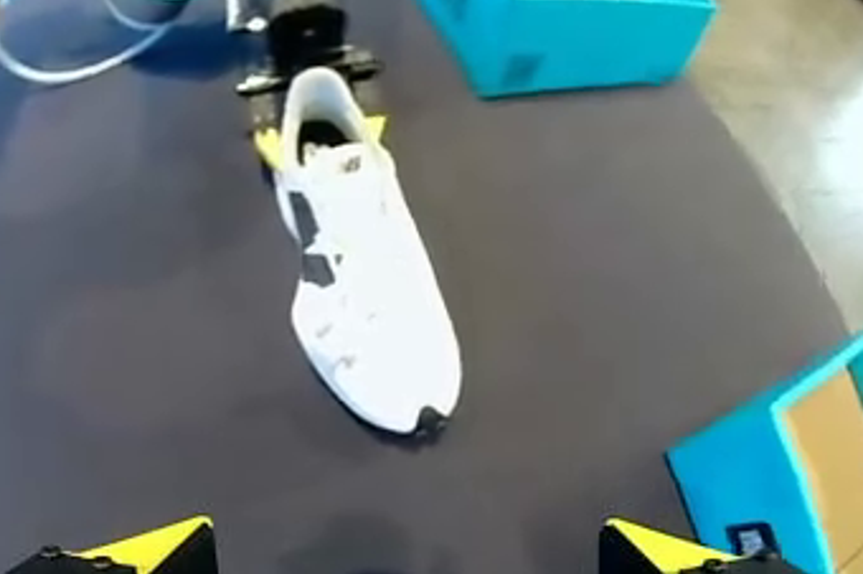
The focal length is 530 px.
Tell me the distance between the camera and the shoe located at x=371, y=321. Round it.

0.36 m.

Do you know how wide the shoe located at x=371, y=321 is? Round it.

0.09 m.

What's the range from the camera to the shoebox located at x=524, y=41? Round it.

0.47 m.

